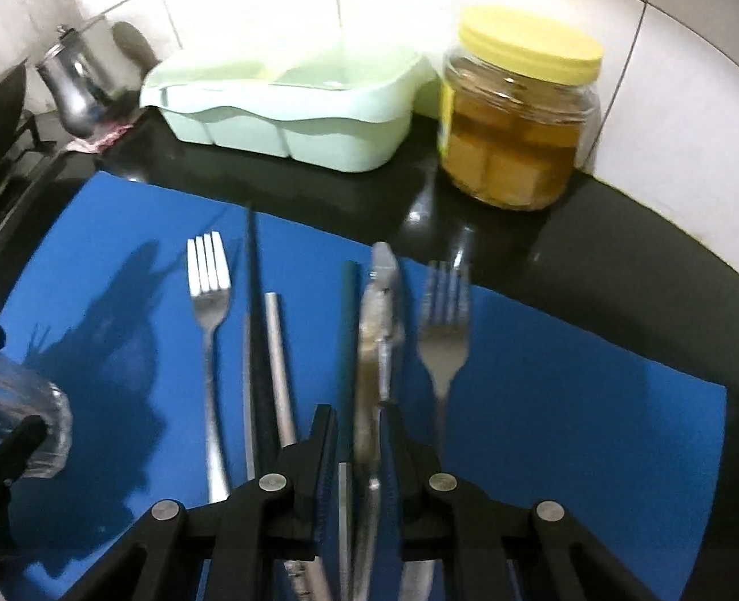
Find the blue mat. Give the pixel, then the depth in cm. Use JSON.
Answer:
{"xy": [559, 387], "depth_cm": 15.1}

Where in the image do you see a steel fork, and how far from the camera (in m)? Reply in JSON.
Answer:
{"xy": [441, 336], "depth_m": 0.165}

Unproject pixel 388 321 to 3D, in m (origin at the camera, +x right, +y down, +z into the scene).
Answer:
(0.009, 0.010, 0.162)

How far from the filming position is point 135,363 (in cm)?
16.7

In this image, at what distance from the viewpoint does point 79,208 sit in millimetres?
241

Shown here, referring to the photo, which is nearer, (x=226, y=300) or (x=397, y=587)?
(x=397, y=587)

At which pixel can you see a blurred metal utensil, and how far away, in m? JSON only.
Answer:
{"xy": [380, 341], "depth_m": 0.156}

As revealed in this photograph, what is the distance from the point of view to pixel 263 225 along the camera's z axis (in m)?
0.20

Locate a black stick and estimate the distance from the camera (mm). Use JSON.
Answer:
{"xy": [258, 341], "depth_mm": 167}

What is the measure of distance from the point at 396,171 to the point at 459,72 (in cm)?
8.5

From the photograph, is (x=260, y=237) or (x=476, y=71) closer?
(x=476, y=71)

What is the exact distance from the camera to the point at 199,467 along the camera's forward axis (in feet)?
0.46

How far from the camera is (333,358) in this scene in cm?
16.4

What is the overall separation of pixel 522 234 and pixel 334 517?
0.18 m

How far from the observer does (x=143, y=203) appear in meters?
0.23

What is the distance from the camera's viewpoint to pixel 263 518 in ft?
0.20

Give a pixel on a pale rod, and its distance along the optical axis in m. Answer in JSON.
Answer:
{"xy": [280, 363], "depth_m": 0.161}

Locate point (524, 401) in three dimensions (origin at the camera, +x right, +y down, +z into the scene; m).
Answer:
(0.073, 0.047, 0.149)

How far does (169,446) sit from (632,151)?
1.130 ft

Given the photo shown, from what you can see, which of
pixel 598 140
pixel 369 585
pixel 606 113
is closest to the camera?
pixel 369 585

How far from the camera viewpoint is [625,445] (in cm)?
13.3

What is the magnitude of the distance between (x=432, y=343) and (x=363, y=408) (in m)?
0.04
